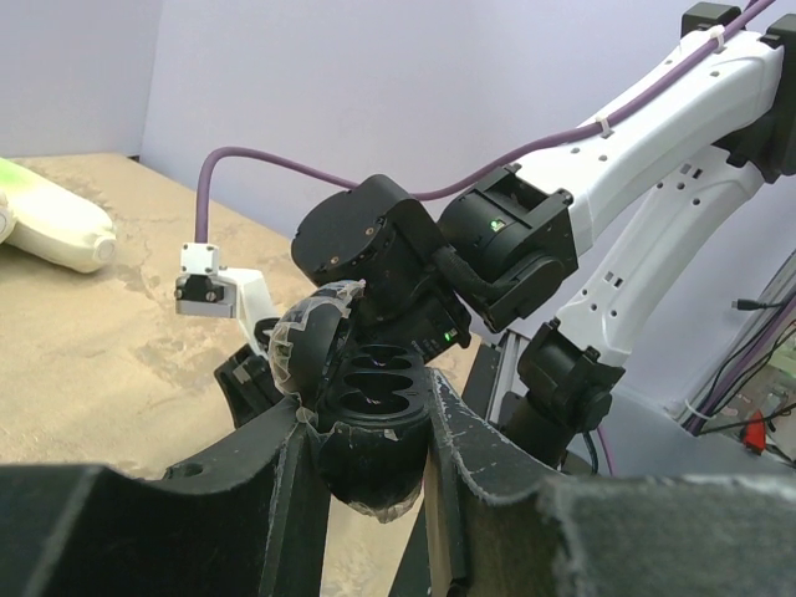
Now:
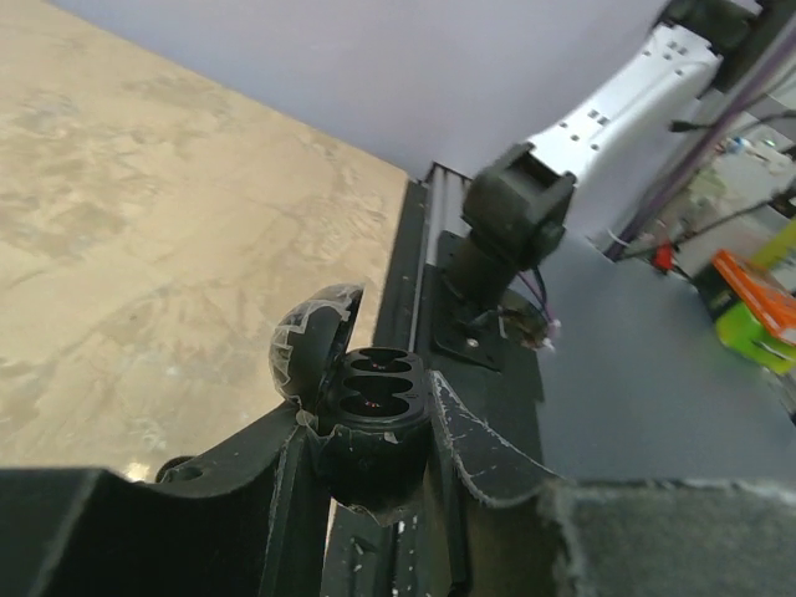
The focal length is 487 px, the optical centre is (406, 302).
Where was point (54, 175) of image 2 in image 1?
[196, 326]
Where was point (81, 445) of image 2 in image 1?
hidden
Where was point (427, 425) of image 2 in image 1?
on the gripper
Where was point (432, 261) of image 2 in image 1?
[494, 419]
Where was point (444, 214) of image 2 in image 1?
[512, 376]
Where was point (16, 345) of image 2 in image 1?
[145, 453]
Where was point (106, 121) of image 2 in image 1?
hidden
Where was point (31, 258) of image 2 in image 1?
[169, 387]
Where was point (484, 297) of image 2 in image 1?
[542, 457]
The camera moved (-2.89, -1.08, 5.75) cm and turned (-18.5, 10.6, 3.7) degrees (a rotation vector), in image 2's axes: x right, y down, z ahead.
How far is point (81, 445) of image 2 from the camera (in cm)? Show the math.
Match in image 1: hidden, so can't triangulate
Depth by eye ≈ 25.1 cm
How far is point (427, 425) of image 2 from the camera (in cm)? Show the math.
Match in image 1: it moves with the camera, so can't triangulate
Depth by eye ≈ 10.2 cm
